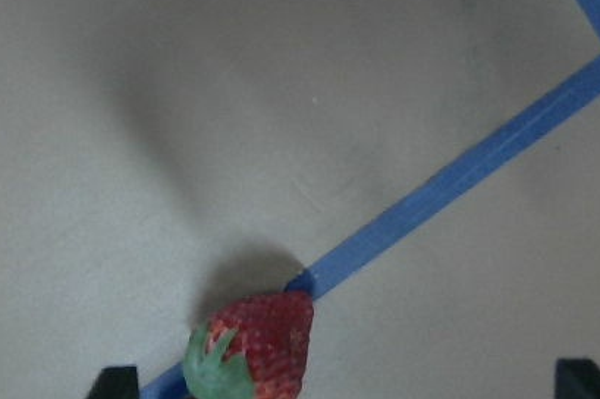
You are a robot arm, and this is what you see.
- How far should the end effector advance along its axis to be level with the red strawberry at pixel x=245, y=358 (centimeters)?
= 0.7
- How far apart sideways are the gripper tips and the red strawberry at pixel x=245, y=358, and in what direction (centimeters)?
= left: 2.3
